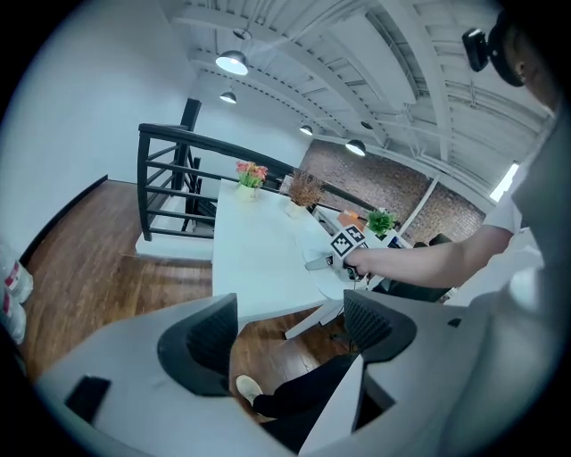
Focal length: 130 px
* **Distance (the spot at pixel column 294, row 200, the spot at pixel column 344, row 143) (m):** 5.52
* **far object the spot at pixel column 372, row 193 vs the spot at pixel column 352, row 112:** spot at pixel column 372, row 193
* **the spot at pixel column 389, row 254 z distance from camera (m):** 0.31
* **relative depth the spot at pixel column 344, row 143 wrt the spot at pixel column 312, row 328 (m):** 3.65
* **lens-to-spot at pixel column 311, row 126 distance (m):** 5.16
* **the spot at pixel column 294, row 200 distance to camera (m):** 0.71
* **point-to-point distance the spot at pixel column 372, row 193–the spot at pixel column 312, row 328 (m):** 4.17
